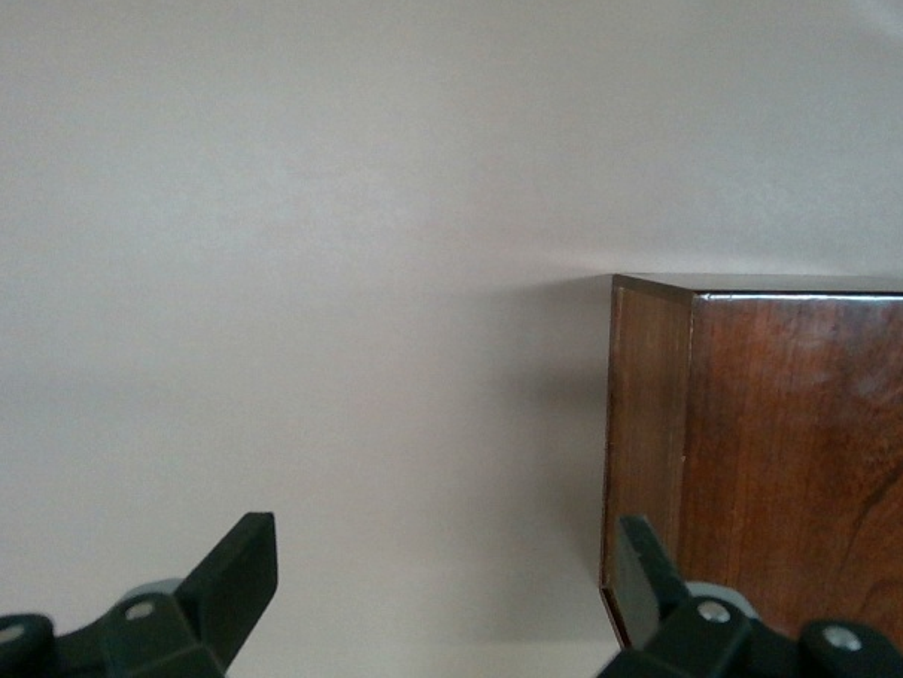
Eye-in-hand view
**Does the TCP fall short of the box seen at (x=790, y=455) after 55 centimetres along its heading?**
No.

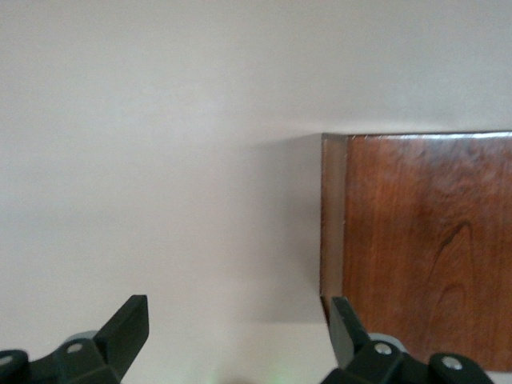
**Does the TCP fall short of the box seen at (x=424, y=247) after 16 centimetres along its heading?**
Yes.

